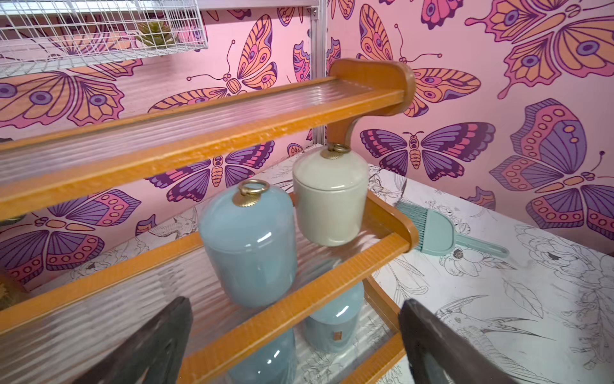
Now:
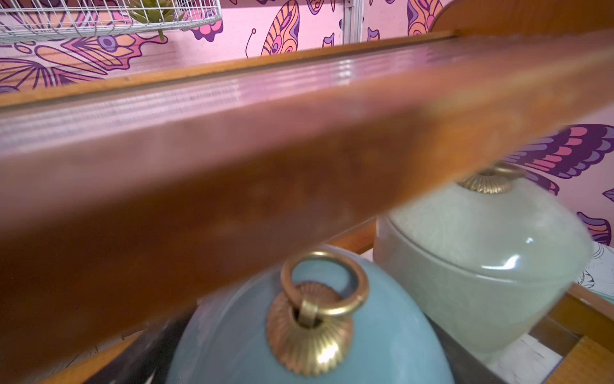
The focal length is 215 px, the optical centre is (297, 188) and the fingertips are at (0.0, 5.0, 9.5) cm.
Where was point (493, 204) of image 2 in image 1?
[330, 163]
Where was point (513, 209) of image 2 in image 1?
[337, 165]
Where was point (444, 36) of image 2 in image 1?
[331, 79]
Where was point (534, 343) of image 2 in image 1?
[372, 236]
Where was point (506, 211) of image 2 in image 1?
[333, 165]
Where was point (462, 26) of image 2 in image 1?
[340, 74]
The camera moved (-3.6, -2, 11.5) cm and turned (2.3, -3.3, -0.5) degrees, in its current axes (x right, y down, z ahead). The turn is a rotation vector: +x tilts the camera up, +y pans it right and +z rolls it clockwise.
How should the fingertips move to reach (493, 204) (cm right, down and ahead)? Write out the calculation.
Match in image 1: (330, 163)
Lens distortion: small
Corrected for the turn = (330, 163) rotated by (-2.3, 3.3, 0.5) degrees = (343, 172)
Disparity in x = 343 − 493 = -150 px
Pixels from centre = 343 − 297 = 46 px
Depth = (focal length × move right − pixels from centre × move ahead) / disparity = (215 × (-3.6) − 46 × 11.5) / (-150) = (-774 − 529) / (-150) = -1303 / (-150) = 8.7 cm
Right of the camera = (x − centre x) × depth / focal length = (493 − 297) × 8.7 / 215 = 7.9 cm
Down from the camera = (y − centre y) × depth / focal length = (204 − 188) × 8.7 / 215 = 0.6 cm
Offset = (right, down, depth) − fingertips = (7.9, 0.6, 8.7) − (0.0, 5.0, 9.5) = (7.9, -4.4, -0.8) cm
If I closed now, would that point be between the fingertips? no
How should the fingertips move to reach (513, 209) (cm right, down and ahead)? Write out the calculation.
Match in image 1: (337, 165)
Lens distortion: small
Corrected for the turn = (337, 165) rotated by (-2.3, 3.3, 0.5) degrees = (350, 174)
Disparity in x = 350 − 513 = -163 px
Pixels from centre = 350 − 297 = 53 px
Depth = (focal length × move right − pixels from centre × move ahead) / disparity = (215 × (-3.6) − 53 × 11.5) / (-163) = (-774 − 609.5) / (-163) = -1383.5 / (-163) = 8.5 cm
Right of the camera = (x − centre x) × depth / focal length = (513 − 297) × 8.5 / 215 = 8.5 cm
Down from the camera = (y − centre y) × depth / focal length = (209 − 188) × 8.5 / 215 = 0.8 cm
Offset = (right, down, depth) − fingertips = (8.5, 0.8, 8.5) − (0.0, 5.0, 9.5) = (8.5, -4.2, -1.0) cm
If I closed now, would that point be between the fingertips? no
